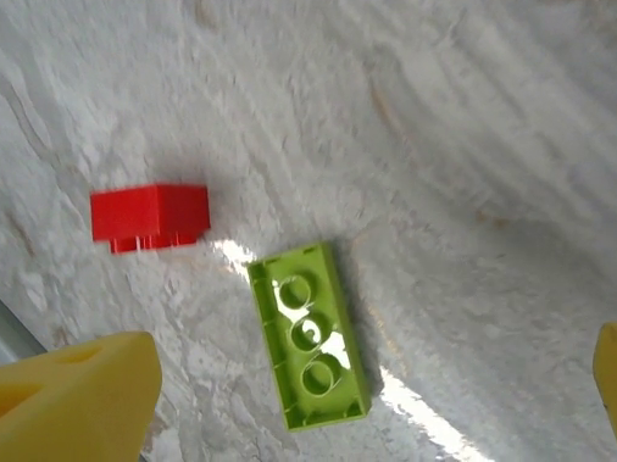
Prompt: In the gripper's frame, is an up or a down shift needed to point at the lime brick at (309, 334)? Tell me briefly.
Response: Shift down.

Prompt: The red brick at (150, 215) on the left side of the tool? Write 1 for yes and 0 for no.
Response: 1

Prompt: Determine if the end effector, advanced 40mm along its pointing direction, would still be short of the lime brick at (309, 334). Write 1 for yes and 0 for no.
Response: 1

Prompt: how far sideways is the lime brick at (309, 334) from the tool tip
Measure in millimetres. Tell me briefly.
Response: It comes to 24mm to the left.

